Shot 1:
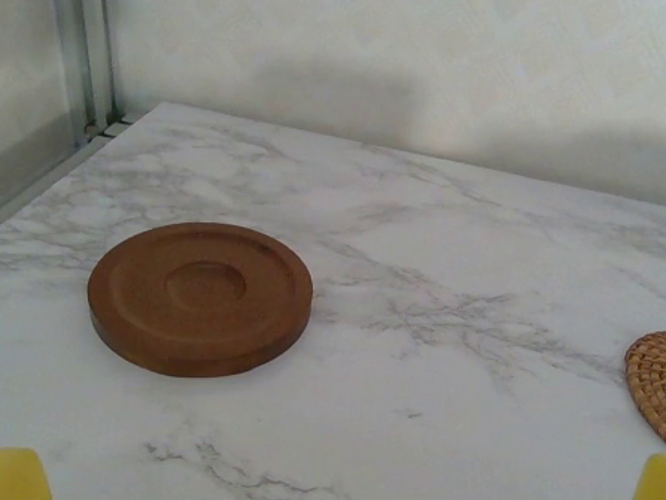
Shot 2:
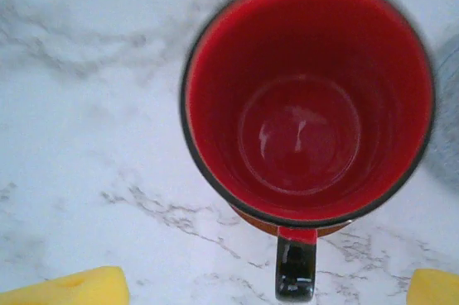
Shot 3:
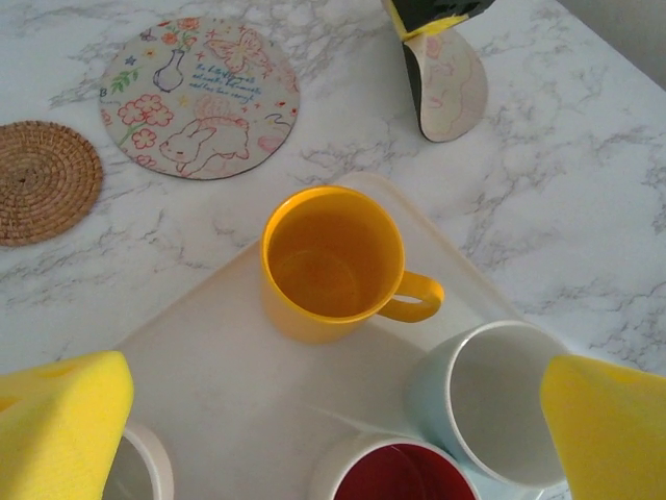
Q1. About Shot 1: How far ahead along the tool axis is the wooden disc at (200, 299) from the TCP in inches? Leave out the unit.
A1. 7.1

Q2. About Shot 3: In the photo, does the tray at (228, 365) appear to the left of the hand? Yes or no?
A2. Yes

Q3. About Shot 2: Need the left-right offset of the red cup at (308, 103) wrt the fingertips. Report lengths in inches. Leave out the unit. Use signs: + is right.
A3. 0.9

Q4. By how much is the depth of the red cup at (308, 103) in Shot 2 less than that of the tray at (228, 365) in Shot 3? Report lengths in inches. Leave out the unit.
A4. 3.8

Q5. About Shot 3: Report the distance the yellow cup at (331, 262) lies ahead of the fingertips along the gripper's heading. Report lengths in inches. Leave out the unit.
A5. 8.0

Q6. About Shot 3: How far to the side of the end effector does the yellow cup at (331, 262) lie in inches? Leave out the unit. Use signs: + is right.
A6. -0.2

